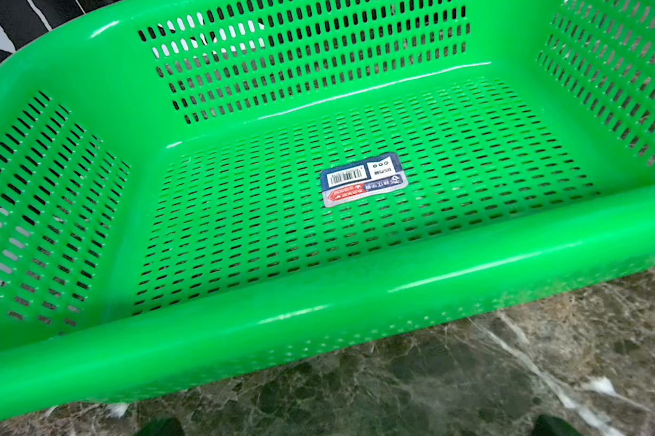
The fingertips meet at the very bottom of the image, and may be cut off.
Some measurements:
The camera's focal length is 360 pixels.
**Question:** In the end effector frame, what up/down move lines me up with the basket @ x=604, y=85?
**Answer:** up: 63 millimeters

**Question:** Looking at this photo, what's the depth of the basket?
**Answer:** about 216 millimeters

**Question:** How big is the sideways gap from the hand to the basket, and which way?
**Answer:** right: 150 millimeters

